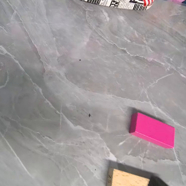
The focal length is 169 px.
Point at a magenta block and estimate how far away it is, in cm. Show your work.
Position in the image: (152, 129)
Endpoints: (130, 121), (174, 139)
Size in pixels = √((174 - 130)² + (139 - 121)²) = 48 px
Actual size ≈ 6.5 cm
Depth = focal length × actual size / size in pixels = 169 × 6.5 / 48 = 22.9 cm
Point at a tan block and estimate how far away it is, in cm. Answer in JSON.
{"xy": [129, 184], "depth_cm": 20.5}
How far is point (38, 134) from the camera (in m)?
0.217
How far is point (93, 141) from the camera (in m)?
0.228
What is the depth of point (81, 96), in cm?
24.6
